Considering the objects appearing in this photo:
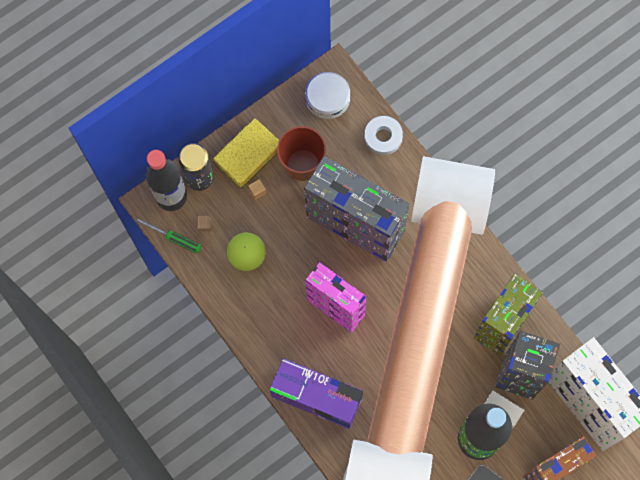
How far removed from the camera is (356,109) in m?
2.70

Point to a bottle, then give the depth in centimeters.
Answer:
[484, 431], 231.7 centimeters

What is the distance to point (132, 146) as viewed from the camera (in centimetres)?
261.2

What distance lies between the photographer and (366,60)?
11.658 feet

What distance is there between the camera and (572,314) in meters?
3.38

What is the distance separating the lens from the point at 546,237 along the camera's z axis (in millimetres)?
3432

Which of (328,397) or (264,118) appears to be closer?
(328,397)

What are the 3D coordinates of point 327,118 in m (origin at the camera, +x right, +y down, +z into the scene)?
(0.014, -0.231, 2.691)

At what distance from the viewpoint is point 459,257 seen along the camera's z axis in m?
2.08

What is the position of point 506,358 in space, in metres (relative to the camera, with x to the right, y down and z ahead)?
(0.330, 0.210, 2.506)

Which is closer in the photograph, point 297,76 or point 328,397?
point 328,397

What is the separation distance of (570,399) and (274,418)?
1.00 metres

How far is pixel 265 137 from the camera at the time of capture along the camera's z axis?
8.714 feet

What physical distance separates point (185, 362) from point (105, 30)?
2.883 ft

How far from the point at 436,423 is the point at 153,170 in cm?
67.9

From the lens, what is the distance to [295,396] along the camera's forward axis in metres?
2.48

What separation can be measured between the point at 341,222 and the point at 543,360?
1.451 feet

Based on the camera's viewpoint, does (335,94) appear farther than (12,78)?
No
